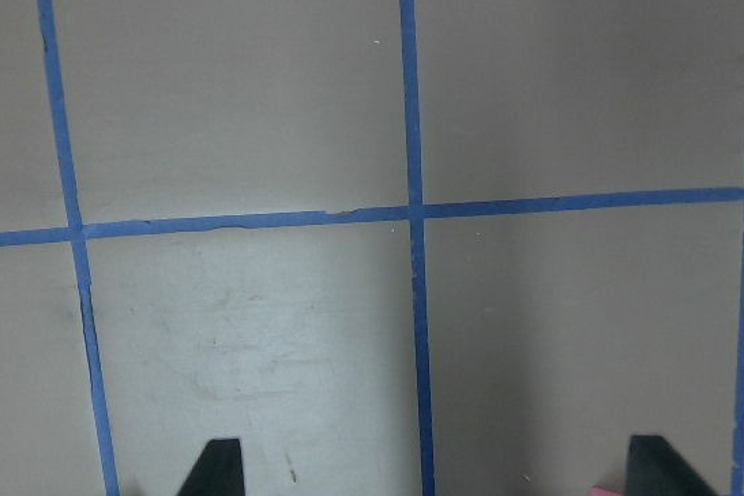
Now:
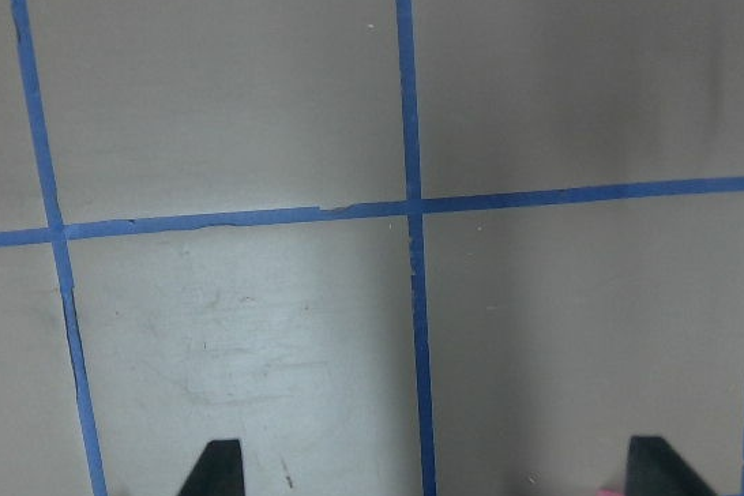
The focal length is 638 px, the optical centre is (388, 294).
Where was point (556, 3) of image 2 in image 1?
[552, 21]
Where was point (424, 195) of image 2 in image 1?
[425, 201]
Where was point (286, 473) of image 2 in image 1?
[290, 467]
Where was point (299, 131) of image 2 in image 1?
[307, 139]
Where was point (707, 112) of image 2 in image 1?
[696, 125]
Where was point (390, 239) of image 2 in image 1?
[392, 242]
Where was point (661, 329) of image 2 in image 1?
[652, 332]
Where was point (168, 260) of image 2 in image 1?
[181, 260]
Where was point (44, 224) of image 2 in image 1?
[64, 223]
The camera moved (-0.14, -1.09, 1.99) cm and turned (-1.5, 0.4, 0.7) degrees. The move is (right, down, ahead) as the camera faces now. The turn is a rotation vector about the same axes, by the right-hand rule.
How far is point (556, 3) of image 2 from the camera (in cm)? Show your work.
Same point in image 1: (552, 21)
Lens distortion: small
With the camera's turn undone = (552, 21) rotated by (1.5, -0.4, -0.7) degrees = (546, 0)
Parallax in x = 546 − 556 = -10 px
Pixels from centre = 546 − 388 = 158 px
Depth = (focal length × move right − pixels from centre × move ahead) / parallax = (638 × (-0.14) − 158 × 1.99) / (-10) = (-89.32 − 314.42) / (-10) = -403.74 / (-10) = 40.4 cm
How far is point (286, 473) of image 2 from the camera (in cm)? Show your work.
Same point in image 1: (290, 467)
Lens distortion: small
With the camera's turn undone = (290, 467) rotated by (1.5, -0.4, -0.7) degrees = (288, 451)
Parallax in y = 451 − 473 = -22 px
Pixels from centre = 451 − 294 = 157 px
Depth = (focal length × move down − pixels from centre × move ahead) / parallax = (638 × (-1.09) − 157 × 1.99) / (-22) = (-695.42 − 312.43) / (-22) = -1007.85 / (-22) = 45.8 cm
